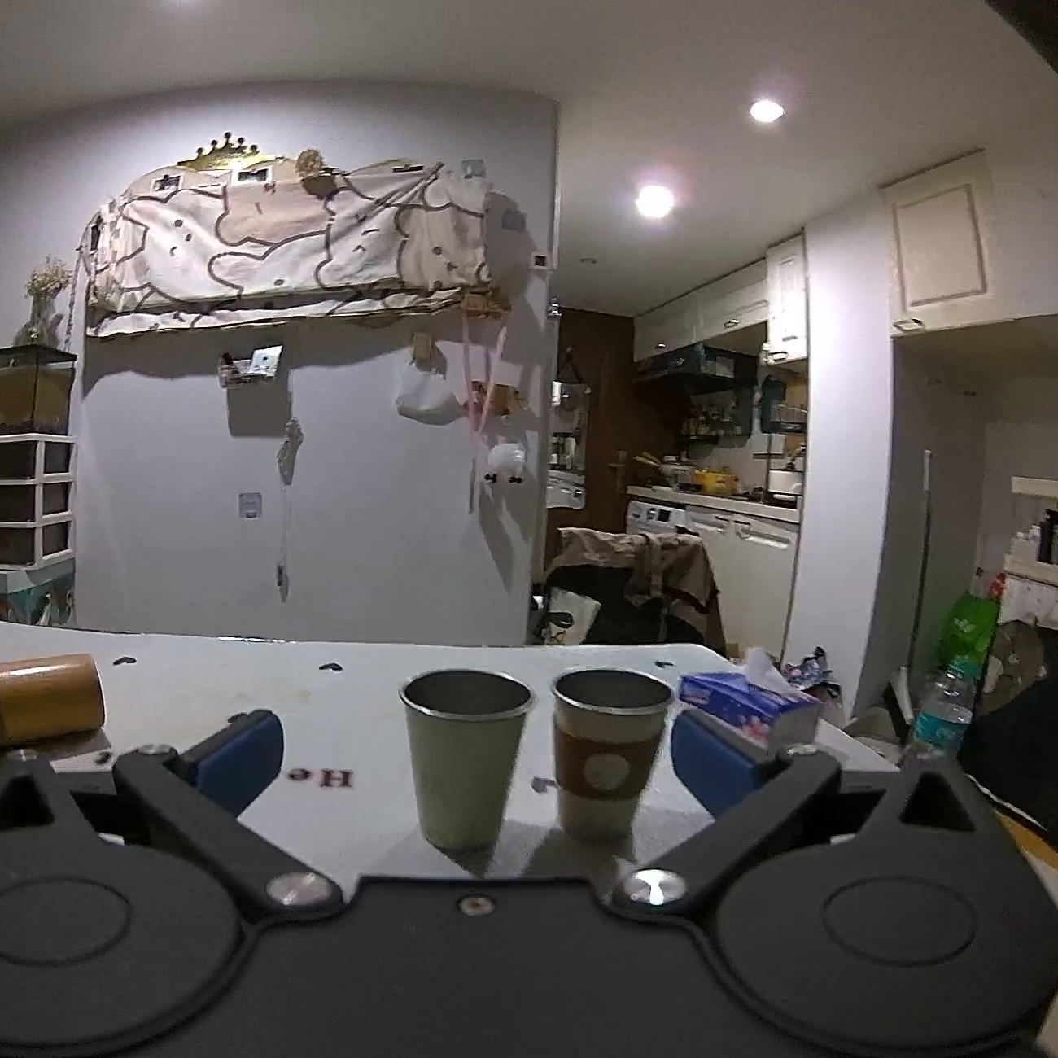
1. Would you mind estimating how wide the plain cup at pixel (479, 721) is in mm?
64 mm
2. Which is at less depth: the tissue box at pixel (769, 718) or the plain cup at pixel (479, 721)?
The plain cup sits closer.
